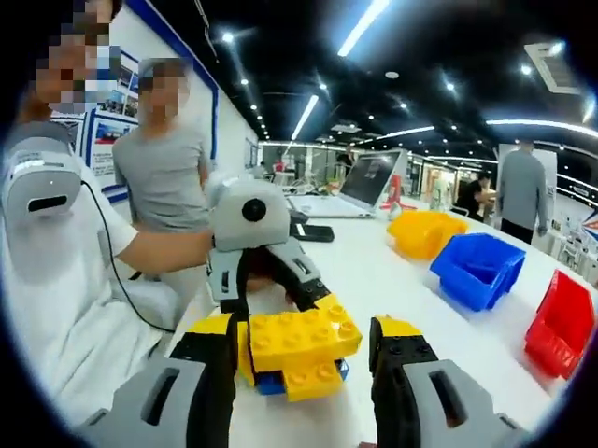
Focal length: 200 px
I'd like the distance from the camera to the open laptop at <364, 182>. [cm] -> Around 73.6 centimetres
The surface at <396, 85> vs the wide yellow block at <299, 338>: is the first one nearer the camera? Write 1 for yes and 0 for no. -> 0
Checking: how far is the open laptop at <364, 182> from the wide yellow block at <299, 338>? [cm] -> Around 72.5 centimetres
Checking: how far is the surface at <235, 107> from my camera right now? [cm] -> Around 414.2 centimetres
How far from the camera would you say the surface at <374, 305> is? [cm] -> Around 21.2 centimetres
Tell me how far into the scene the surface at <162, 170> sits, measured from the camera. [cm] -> Around 57.8 centimetres
